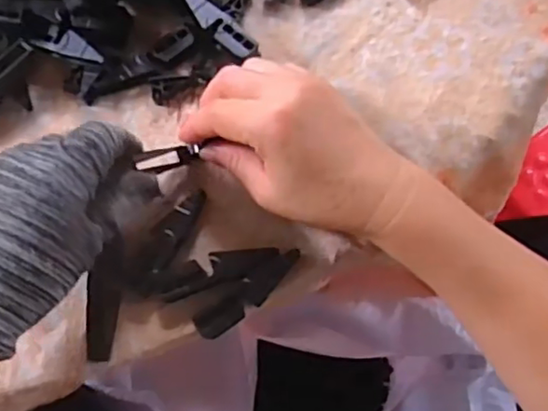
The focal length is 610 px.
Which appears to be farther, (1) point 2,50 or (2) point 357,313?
(2) point 357,313

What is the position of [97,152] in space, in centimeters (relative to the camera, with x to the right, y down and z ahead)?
(-8.4, -2.6, 29.5)

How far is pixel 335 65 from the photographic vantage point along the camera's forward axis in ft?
1.23

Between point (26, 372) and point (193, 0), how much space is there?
22.9 centimetres

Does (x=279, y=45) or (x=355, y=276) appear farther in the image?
(x=355, y=276)

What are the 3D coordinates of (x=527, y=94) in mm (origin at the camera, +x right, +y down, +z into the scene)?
(156, -68, 364)

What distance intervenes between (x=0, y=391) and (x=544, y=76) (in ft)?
1.17

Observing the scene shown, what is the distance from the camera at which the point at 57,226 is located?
0.28m

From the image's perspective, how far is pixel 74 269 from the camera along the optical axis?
0.29 metres

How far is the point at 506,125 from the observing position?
0.36m

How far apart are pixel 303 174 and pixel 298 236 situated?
51 millimetres

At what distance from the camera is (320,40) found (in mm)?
379

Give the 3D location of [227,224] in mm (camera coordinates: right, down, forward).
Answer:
(-26, 10, 355)

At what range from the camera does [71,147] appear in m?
0.29

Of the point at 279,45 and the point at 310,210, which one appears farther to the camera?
the point at 279,45

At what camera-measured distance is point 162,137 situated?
0.37 meters

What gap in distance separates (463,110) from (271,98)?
0.415 feet

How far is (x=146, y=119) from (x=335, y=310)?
222 millimetres

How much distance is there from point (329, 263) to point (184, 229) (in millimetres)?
83

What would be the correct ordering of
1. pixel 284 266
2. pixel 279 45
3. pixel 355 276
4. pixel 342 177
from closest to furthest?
pixel 342 177, pixel 284 266, pixel 279 45, pixel 355 276

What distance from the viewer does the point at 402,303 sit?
492 mm

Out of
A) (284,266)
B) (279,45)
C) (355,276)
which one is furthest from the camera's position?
(355,276)

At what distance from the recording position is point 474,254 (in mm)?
315
